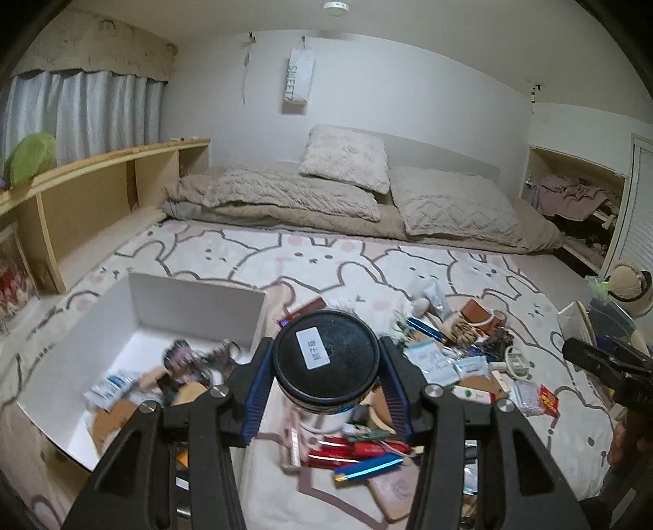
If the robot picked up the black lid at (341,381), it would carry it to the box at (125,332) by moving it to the left in the frame.
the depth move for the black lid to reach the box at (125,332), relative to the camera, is farther
